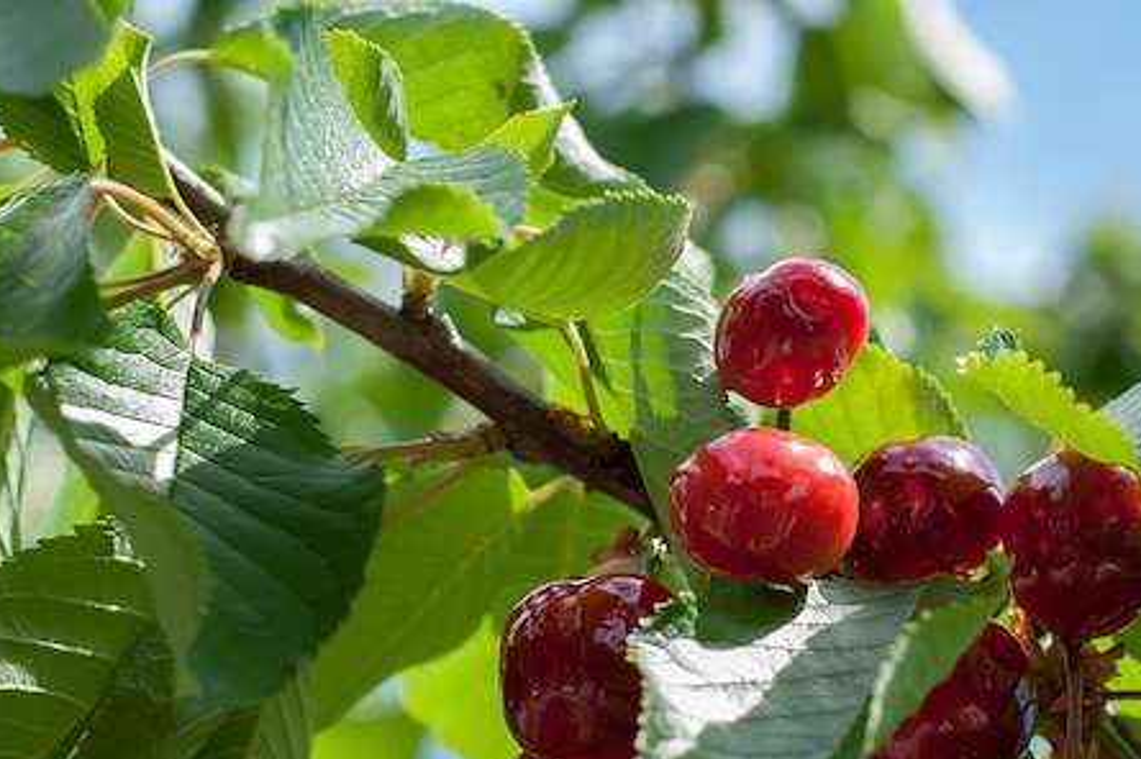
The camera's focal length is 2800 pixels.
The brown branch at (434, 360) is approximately 8 mm in width.
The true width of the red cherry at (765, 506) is 23 mm.
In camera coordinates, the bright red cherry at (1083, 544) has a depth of 357 mm.
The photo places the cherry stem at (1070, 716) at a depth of 368 mm.
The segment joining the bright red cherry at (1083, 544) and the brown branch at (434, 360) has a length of 102 mm.
